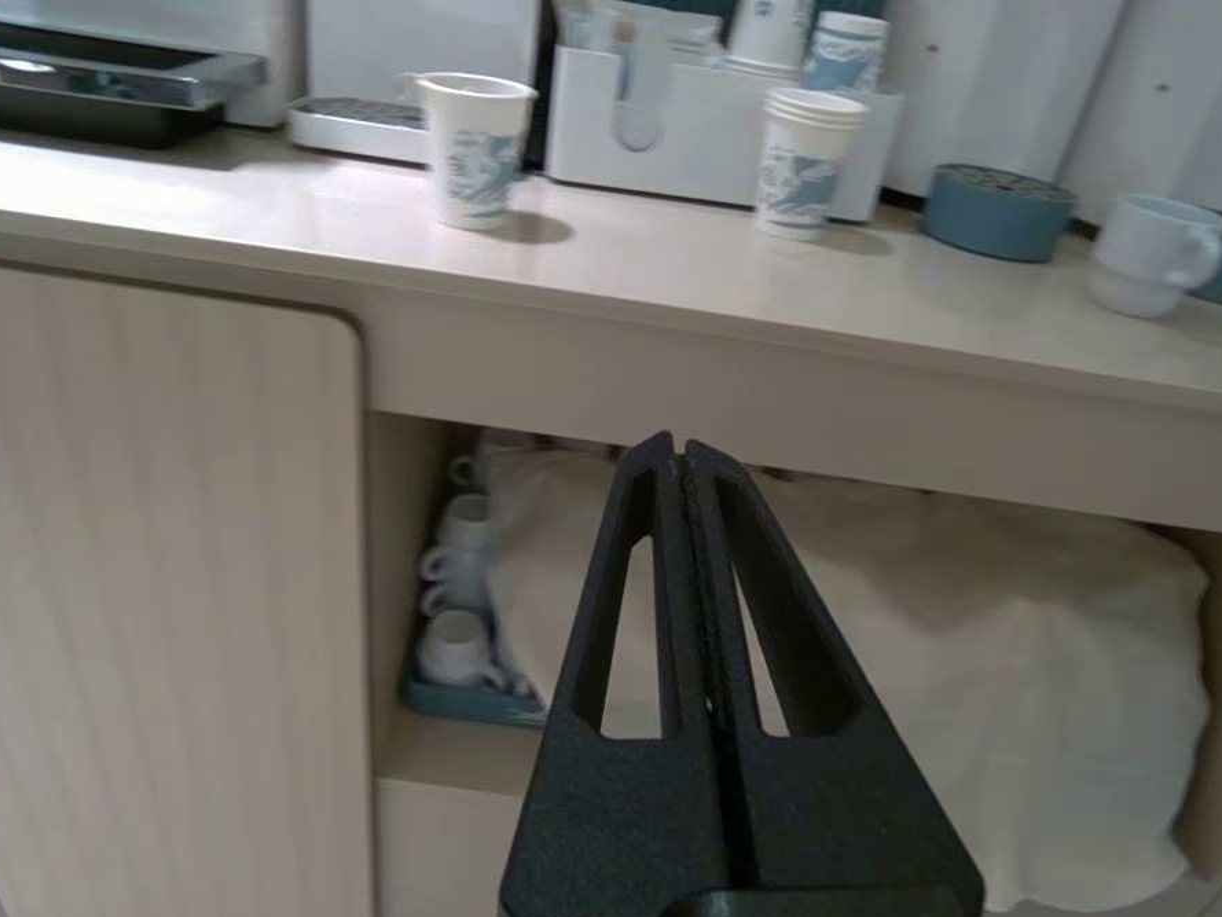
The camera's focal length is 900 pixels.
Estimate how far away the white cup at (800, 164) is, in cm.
67.5
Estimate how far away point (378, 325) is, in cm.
56.9
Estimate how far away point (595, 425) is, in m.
0.60
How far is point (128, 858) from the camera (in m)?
0.89
